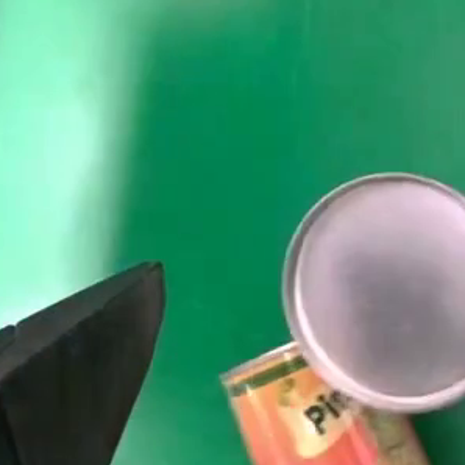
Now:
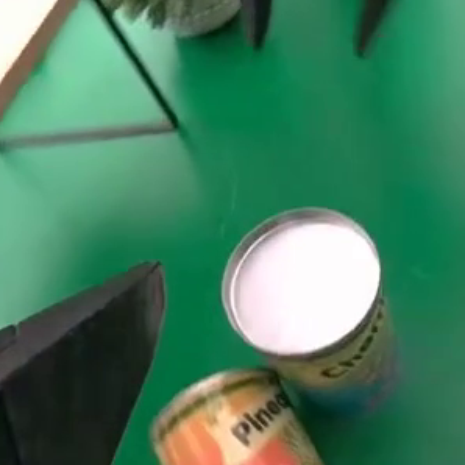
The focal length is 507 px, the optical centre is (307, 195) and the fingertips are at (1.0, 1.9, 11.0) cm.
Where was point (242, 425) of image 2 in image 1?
[316, 409]
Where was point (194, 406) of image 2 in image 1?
[269, 374]
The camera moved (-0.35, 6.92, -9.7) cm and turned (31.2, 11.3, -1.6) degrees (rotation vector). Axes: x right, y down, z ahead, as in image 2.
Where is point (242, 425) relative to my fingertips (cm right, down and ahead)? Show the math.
In image 1: (316, 409)
Lens distortion: small
Without the rotation = (316, 409) rotated by (-31.2, -11.3, 1.6) degrees = (172, 908)
Shift in y = 908 − 425 = 483 px
Pixels from centre = 908 − 195 = 713 px
Depth = (focal length × move down − pixels from centre × move ahead) / shift = (507 × 6.92 − 713 × (-9.7)) / 483 = (3508.44 − (-6916.1)) / 483 = 10424.54 / 483 = 21.6 cm
Right of the camera = (x − centre x) × depth / focal length = (242 − 307) × 21.6 / 507 = -2.8 cm
Down from the camera = (y − centre y) × depth / focal length = (425 − 195) × 21.6 / 507 = 9.8 cm
From the fingertips = (right, down, depth) − fingertips = (-2.8, 9.8, 21.6) − (1.0, 1.9, 11.0) = (-3.8, 7.9, 10.6) cm
Between the fingers? no
